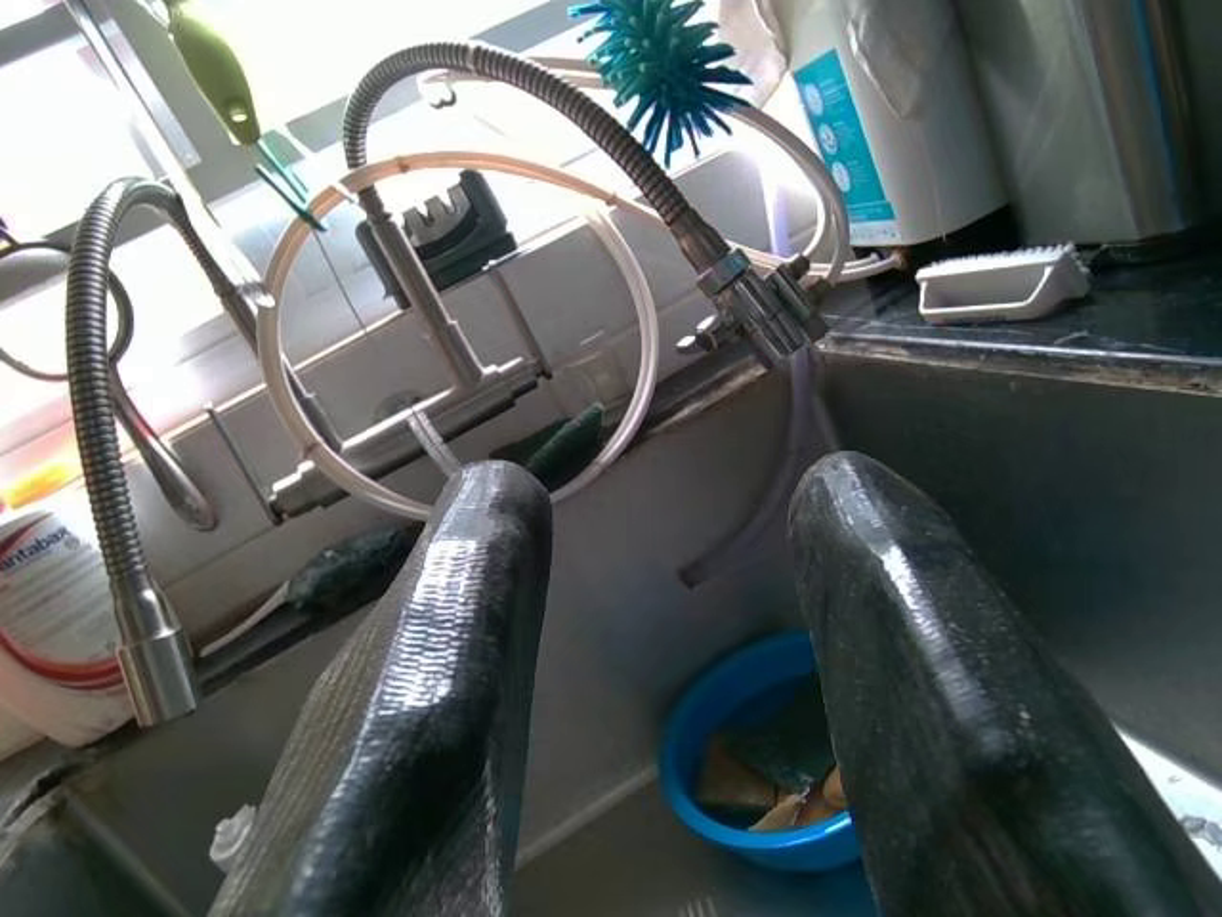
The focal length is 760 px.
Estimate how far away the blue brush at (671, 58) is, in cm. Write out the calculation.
True span ≈ 4.9 cm
Endpoints: (616, 90), (713, 34)
Span in the image = √((713 - 616)² + (90 - 34)²) = 112 px
Distance from the camera = focal length × true span / span in the image = 760 × 4.9 / 112 = 33.3 cm
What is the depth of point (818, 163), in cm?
36.4
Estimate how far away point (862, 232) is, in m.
0.481
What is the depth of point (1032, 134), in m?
0.363
